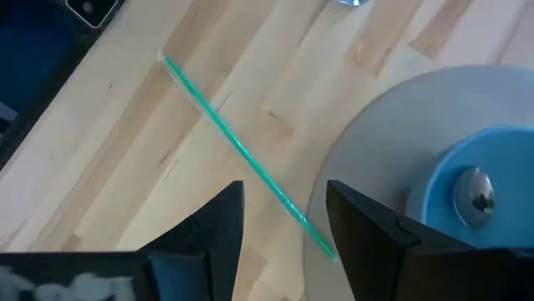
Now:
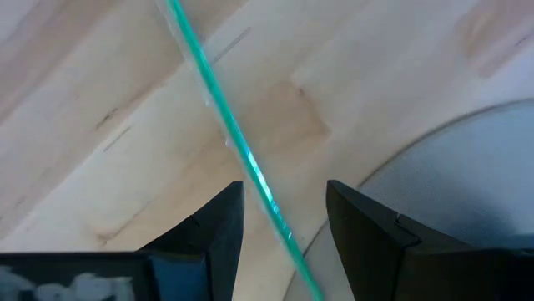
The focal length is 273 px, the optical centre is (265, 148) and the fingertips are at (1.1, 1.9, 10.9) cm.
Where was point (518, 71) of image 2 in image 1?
[394, 66]
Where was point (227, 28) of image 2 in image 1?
[221, 91]
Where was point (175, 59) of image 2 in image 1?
[196, 117]
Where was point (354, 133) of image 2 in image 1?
[309, 128]
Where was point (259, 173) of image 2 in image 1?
[260, 167]
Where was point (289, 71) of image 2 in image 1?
[260, 103]
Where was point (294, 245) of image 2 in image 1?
[296, 212]
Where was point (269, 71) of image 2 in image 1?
[249, 106]
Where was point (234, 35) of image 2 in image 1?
[226, 93]
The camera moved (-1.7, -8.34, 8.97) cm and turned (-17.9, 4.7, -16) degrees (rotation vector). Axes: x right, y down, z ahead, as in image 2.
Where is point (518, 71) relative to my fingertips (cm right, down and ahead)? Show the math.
Match in image 1: (394, 66)
Lens distortion: small
With the camera's turn undone = (394, 66) rotated by (17.9, -4.7, 16) degrees = (414, 9)
Disparity in x = 414 − 518 = -104 px
Pixels from centre = 414 − 265 = 149 px
Depth = (focal length × move right − pixels from centre × move ahead) ÷ disparity = (273 × (-1.7) − 149 × 8.97) ÷ (-104) = (-464.1 − 1336.53) ÷ (-104) = -1800.63 ÷ (-104) = 17.3 cm
Right of the camera ≈ 16.3 cm
Down from the camera ≈ -4.9 cm
From the fingertips = (right, down, depth) − fingertips = (16.3, -4.9, 17.3) − (1.1, 1.9, 10.9) = (15.2, -6.8, 6.4) cm
Between the fingers? no
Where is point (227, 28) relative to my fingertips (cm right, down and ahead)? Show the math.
Match in image 1: (221, 91)
Lens distortion: small
With the camera's turn undone = (221, 91) rotated by (17.9, -4.7, 16) degrees = (224, -24)
Disparity in y = -24 − 28 = -52 px
Pixels from centre = -24 − 148 = -172 px
Depth = (focal length × move down − pixels from centre × move ahead) ÷ disparity = (273 × (-8.34) − (-172) × 8.97) ÷ (-52) = (-2276.82 − (-1542.84)) ÷ (-52) = -733.98 ÷ (-52) = 14.1 cm
Right of the camera = (x − centre x) × depth ÷ focal length = (227 − 265) × 14.1 ÷ 273 = -2.0 cm
Down from the camera = (y − centre y) × depth ÷ focal length = (28 − 148) × 14.1 ÷ 273 = -6.2 cm
From the fingertips = (right, down, depth) − fingertips = (-2.0, -6.2, 14.1) − (1.1, 1.9, 10.9) = (-3.1, -8.1, 3.2) cm
Between the fingers? no
